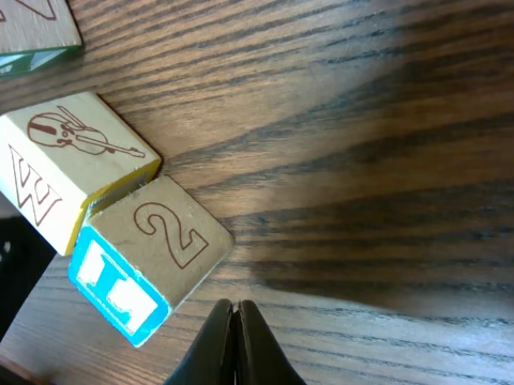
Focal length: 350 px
If you pan a magnifier downward starting at the photo's top edge, which of the violin block @ <73, 159> or the blue block @ <123, 295> does it pass over first? -> The violin block.
To turn away from the blue block @ <123, 295>, should the wrist camera pan right or left? -> Right.
If the photo were a map with north at the top, would the blue block @ <123, 295> be north of the violin block @ <73, 159>? -> No.
